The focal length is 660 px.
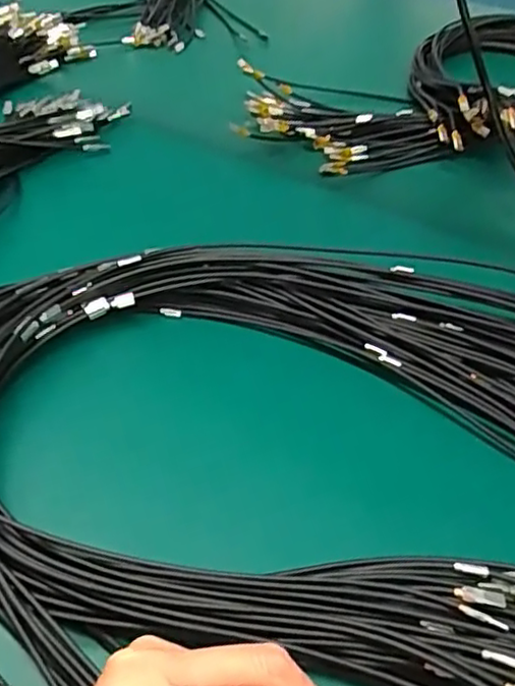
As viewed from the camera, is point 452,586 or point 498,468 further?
point 498,468

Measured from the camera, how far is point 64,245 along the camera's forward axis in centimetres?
67.2

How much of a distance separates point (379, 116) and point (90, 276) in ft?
1.34

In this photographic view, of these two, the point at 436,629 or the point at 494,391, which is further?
the point at 494,391

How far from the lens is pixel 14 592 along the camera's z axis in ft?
1.08

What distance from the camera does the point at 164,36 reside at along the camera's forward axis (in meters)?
0.95

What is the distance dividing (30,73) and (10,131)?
0.22 meters

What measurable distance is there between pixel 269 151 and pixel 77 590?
0.52 m

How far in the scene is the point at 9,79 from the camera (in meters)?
0.84

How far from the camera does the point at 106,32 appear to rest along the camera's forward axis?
95.2cm

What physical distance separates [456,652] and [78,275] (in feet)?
1.17

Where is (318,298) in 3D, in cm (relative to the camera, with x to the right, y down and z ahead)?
(4.5, -3.2, 48.6)

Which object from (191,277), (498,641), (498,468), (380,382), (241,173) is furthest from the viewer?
(241,173)

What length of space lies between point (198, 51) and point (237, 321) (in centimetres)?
59.5

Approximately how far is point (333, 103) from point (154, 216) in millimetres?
269

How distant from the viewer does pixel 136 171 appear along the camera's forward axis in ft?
2.38

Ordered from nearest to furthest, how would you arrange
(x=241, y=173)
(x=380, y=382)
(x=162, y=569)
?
(x=162, y=569)
(x=380, y=382)
(x=241, y=173)

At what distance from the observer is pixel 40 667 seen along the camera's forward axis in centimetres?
32.3

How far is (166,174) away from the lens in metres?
0.72

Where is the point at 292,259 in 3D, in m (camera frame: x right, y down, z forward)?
(0.027, -0.063, 0.500)

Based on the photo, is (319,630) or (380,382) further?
(380,382)

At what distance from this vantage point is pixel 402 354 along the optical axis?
455 millimetres

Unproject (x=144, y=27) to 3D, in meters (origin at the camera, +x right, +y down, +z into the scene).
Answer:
(-0.155, -0.431, 0.942)
